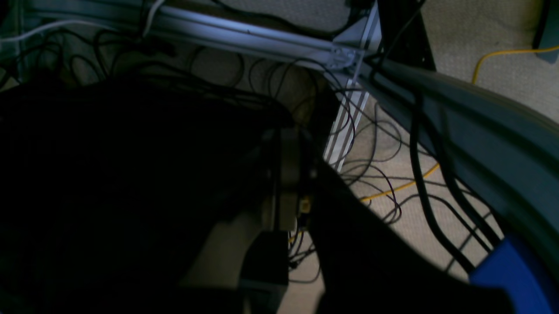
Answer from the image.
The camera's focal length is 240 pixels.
Farther one, the spot at pixel (255,69) or the spot at pixel (427,244)?

the spot at pixel (427,244)

For this image, determine the depth of the spot at pixel (530,55).

573 mm

What's the depth to the spot at pixel (258,282)?

232 mm

I want to know how far the spot at pixel (365,121) is from the camera.

614 mm

